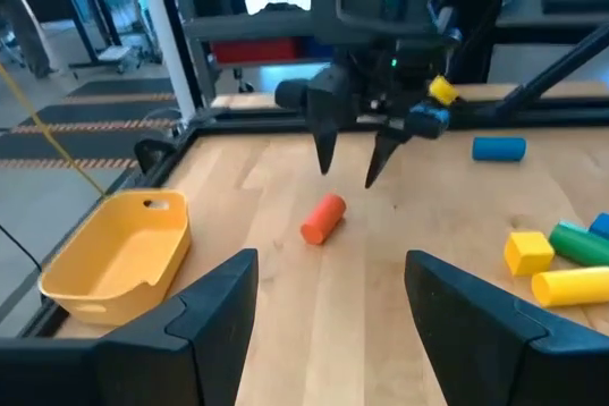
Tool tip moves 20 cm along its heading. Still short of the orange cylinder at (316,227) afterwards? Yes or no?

yes

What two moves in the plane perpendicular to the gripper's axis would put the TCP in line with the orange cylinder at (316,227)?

0.9 cm right, then 10.1 cm down

